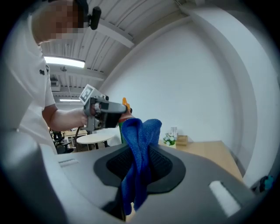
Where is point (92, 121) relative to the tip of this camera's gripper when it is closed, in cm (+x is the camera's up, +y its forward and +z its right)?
(1.9, 8.3, -15.3)

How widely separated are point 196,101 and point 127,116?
82.6cm

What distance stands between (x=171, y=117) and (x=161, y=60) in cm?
89.7

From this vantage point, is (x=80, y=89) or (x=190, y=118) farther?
(x=80, y=89)

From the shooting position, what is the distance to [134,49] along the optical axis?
1.12 m

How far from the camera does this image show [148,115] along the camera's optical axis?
3.489ft

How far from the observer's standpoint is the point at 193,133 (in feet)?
2.09

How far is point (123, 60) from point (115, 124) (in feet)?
5.75

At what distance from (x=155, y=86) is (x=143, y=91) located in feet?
0.74

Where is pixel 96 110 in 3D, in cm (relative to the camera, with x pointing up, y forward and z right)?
(0.1, 19.2, -14.3)

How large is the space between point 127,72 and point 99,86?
6.048 feet

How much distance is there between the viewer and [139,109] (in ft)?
3.91

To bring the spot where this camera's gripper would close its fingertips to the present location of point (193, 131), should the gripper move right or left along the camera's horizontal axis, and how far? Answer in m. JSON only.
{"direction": "right", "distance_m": 0.633}

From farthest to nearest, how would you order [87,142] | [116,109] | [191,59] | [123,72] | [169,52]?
[123,72], [87,142], [169,52], [191,59], [116,109]

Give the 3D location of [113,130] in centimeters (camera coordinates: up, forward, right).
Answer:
(-62.0, 192.8, -85.4)

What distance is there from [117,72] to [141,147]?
2.10 meters

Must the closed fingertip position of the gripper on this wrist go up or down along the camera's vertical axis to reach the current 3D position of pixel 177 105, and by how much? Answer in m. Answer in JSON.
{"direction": "up", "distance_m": 0.118}

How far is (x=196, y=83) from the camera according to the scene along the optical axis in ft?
2.03

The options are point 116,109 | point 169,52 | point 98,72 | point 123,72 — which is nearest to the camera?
point 116,109

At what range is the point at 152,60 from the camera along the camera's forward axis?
0.99 metres

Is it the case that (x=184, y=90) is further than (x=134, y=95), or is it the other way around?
(x=134, y=95)

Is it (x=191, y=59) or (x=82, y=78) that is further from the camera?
(x=82, y=78)

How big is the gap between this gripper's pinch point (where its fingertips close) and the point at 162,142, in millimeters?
918

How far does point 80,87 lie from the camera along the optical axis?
263.0cm

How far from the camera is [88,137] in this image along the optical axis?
4.428ft

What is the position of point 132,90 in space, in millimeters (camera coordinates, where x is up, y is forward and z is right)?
(410, 1318, -176)

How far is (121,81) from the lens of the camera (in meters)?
1.56
